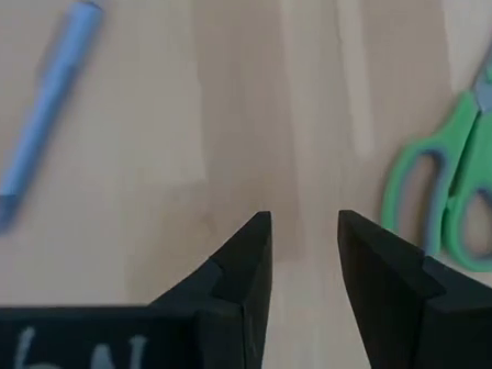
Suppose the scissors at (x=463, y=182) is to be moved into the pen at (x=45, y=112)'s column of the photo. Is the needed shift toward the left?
yes
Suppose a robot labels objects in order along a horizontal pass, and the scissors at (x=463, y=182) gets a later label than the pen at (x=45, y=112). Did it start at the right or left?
left
